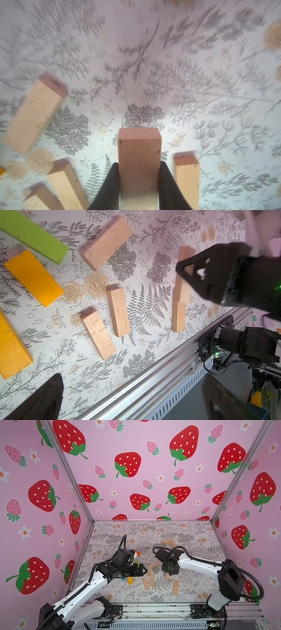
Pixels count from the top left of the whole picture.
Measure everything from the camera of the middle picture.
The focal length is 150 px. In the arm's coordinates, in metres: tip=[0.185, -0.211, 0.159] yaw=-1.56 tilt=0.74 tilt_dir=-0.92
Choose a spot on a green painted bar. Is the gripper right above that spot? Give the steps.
Green painted bar: pixel (28, 232)
Going straight down, the gripper lands at: (73, 327)
Error right in the picture: about -0.050 m
Error up in the picture: about 0.115 m
Picture right, in the arm's axes = (cos(yaw), sin(yaw)) = (cos(-1.56), sin(-1.56)) = (0.011, -1.000)
Picture up, in the arm's axes = (-sin(yaw), cos(yaw)) = (1.000, 0.011)
Move = error right * picture right + error up * picture up = -0.050 * (0.011, -1.000) + 0.115 * (1.000, 0.011) = (0.114, 0.051) m
Target = tip + move = (0.185, -0.211) + (0.114, 0.051) = (0.299, -0.160) m
Distance to move = sqrt(0.114^2 + 0.051^2) = 0.125 m
Lined up (within 0.02 m)? 0.125 >= 0.02, so no
